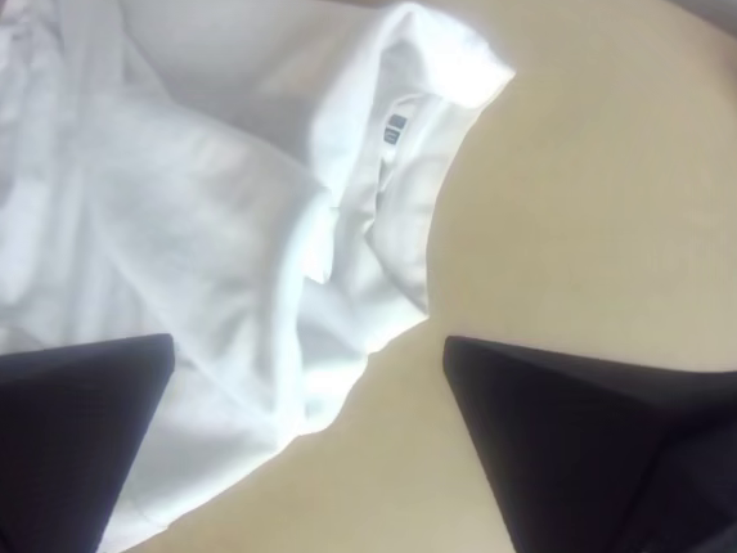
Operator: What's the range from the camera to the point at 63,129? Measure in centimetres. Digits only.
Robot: 26.8
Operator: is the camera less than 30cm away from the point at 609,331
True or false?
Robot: True
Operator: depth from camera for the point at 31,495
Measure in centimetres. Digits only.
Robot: 4.8
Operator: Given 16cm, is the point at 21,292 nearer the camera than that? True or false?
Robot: False
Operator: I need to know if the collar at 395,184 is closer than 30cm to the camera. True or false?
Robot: True
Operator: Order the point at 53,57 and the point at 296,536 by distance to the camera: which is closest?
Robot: point at 296,536
